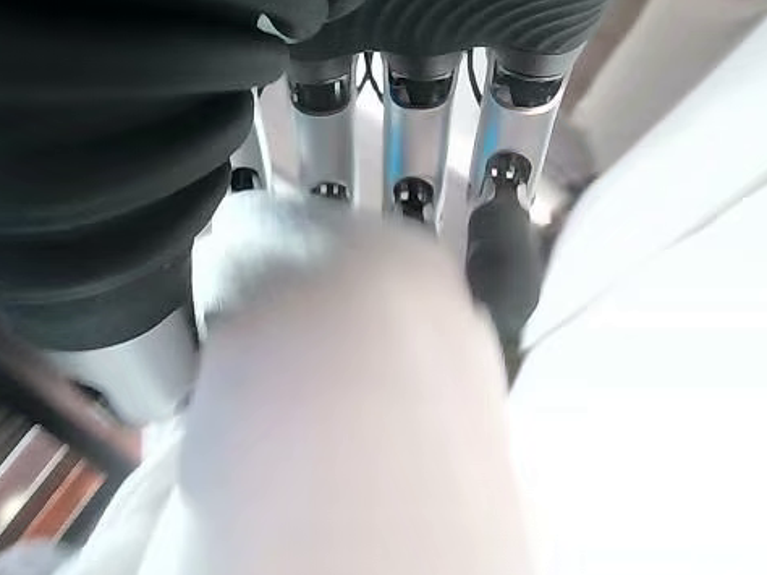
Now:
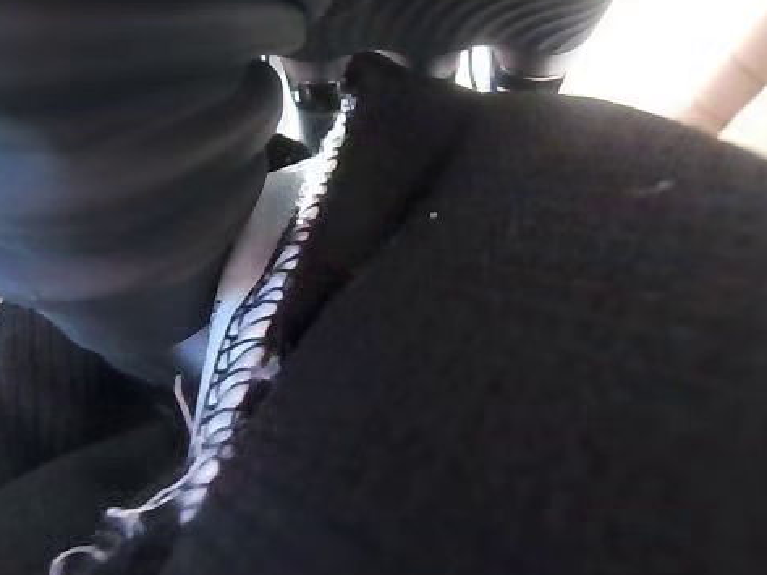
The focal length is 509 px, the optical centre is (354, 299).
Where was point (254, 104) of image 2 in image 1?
on the gripper
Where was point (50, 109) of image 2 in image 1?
on the gripper
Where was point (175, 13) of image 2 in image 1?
on the gripper
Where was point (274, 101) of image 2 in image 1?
on the gripper
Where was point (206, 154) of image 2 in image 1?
on the gripper
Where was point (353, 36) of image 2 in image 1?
on the gripper
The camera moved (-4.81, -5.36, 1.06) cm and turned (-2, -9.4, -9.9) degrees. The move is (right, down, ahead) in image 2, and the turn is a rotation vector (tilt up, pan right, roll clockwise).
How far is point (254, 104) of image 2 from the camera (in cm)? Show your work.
Match in image 1: it moves with the camera, so can't triangulate
Depth by eye: about 6.3 cm
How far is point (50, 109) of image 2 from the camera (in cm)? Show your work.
Match in image 1: it moves with the camera, so can't triangulate
Depth by eye: about 4.8 cm
